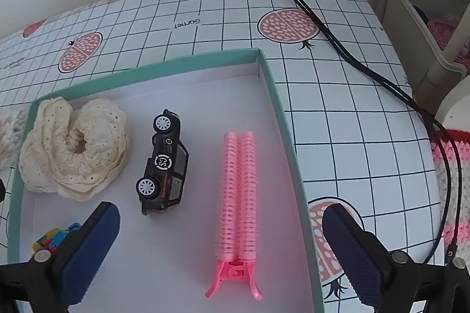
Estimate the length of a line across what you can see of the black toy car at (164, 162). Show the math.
Actual size ≈ 2.5 cm
Endpoints: (148, 160), (186, 167)
Size in the image = √((186 − 148)² + (167 − 160)²) = 39 px
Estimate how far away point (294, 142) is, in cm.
17.8
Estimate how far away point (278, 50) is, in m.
0.222
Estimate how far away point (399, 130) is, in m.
0.169
